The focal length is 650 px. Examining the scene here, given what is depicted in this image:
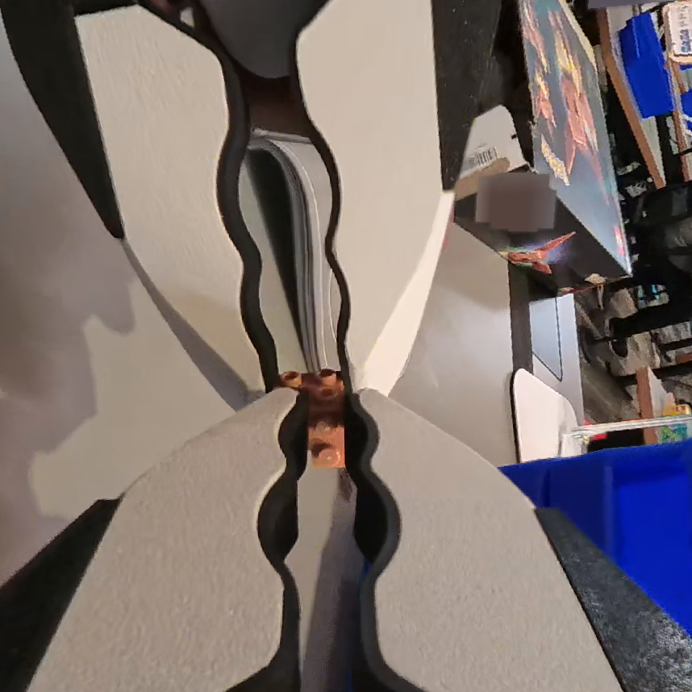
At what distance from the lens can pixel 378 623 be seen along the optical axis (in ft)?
0.239

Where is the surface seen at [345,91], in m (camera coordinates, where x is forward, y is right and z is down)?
(0.135, 0.000, -0.047)

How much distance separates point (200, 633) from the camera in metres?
0.070

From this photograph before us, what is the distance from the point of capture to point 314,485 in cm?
30.7

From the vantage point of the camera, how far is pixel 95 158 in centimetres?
13.7

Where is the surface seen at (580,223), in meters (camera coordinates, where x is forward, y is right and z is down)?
(0.555, 0.190, -0.092)

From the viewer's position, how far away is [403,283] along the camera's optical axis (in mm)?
142

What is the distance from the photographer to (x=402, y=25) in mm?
133

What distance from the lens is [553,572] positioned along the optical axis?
82mm

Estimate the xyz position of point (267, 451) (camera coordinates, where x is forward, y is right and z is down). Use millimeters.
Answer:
(106, -13, 18)

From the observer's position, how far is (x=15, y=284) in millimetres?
213

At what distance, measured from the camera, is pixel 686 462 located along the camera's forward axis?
0.241m
